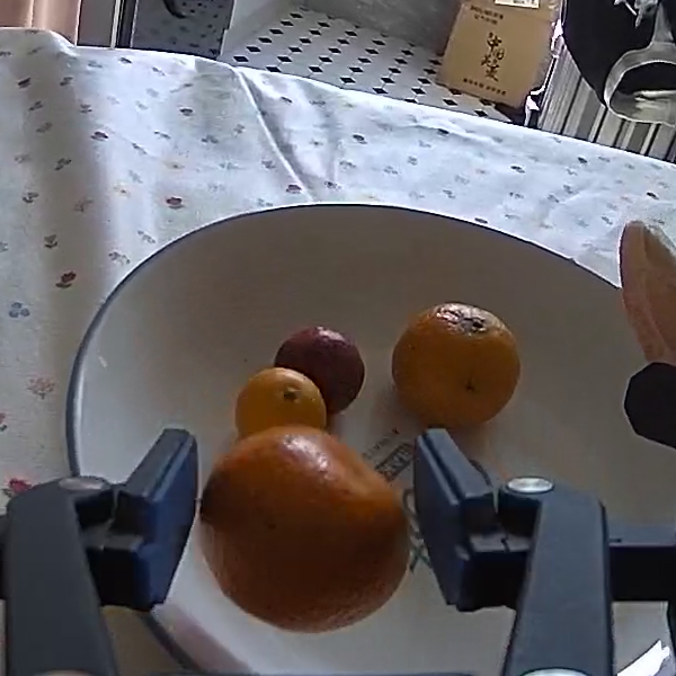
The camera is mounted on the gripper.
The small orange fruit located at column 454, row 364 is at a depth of 10 inches.
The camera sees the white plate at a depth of 10 inches.
